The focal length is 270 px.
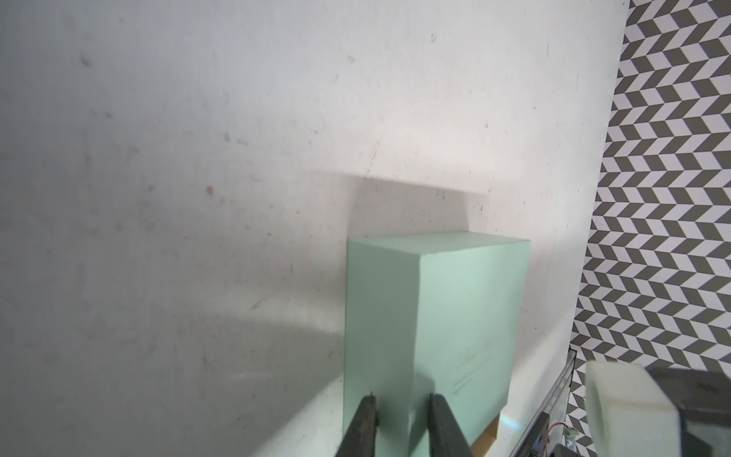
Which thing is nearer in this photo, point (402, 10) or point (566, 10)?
point (402, 10)

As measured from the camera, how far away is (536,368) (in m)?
0.334

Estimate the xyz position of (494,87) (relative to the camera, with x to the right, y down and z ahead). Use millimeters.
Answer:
(76, -77, 159)

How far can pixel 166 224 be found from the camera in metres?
0.064

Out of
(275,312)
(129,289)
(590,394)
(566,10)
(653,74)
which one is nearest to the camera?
(129,289)

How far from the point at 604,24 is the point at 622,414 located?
0.451 meters

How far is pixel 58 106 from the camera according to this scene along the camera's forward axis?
5.2cm

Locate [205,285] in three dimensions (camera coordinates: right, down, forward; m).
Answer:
(-0.040, 0.014, 0.071)

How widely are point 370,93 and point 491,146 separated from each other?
0.104 m

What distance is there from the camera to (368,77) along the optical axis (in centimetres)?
9.6

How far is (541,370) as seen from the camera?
1.167 feet

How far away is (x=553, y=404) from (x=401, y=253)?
21.86 inches

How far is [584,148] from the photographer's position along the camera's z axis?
0.353 meters

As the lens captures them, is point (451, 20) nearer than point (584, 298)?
Yes

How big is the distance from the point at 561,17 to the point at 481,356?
0.262m

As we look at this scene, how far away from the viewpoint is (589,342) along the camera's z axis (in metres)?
0.530

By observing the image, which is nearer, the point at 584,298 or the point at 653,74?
the point at 653,74

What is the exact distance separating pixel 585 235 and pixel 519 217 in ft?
1.072

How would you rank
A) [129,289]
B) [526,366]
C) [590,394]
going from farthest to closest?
[526,366] → [590,394] → [129,289]

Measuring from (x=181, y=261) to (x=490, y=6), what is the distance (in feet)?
0.585

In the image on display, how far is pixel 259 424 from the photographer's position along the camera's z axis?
8.4 centimetres

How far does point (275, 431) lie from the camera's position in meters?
0.088

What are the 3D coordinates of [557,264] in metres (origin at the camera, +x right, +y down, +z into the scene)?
(0.251, 0.044, 0.338)
